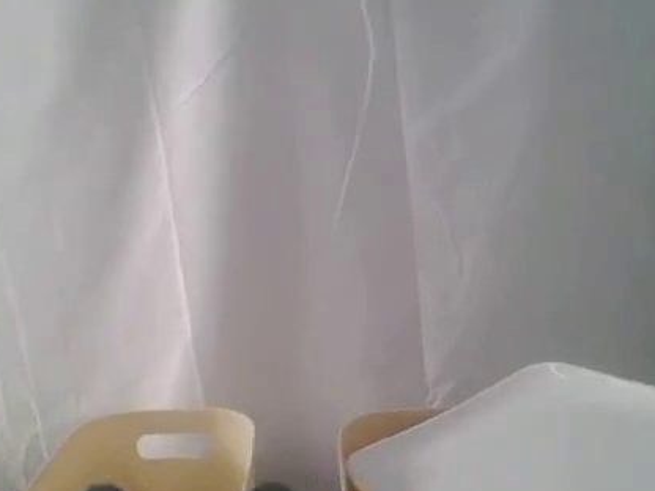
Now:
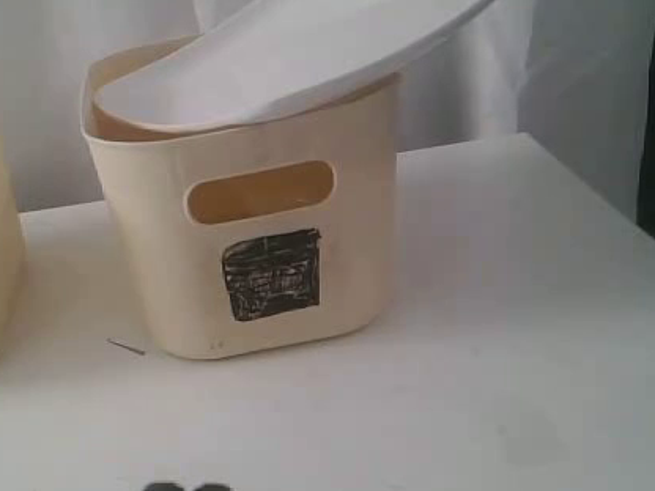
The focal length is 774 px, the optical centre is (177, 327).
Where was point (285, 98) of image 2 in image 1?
out of view
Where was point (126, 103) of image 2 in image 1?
[380, 485]
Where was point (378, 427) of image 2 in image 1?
out of view
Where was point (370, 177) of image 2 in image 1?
out of view
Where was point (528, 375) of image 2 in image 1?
out of view
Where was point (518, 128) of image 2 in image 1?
out of view
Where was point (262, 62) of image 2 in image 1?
[504, 476]
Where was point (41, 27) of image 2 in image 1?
[292, 359]
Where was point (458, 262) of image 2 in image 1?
out of view
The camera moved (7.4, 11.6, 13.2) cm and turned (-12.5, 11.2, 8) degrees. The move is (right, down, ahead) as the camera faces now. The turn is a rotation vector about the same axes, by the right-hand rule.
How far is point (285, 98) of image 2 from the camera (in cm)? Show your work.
Match in image 1: out of view, so can't triangulate
Estimated depth ≈ 37.4 cm
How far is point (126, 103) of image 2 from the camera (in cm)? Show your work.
Match in image 1: (380, 485)
Lens distortion: small
Without the rotation = (380, 485) rotated by (12.5, -11.2, -8) degrees = (230, 294)
Parallax in y = 294 − 103 = 191 px
Pixels from centre = 294 − 327 = -33 px
Depth = (focal length × move down − pixels from centre × move ahead) ÷ parallax = (774 × 11.6 − (-33) × 13.2) ÷ 191 = (8978.4 − (-435.6)) ÷ 191 = 9414 ÷ 191 = 49.3 cm
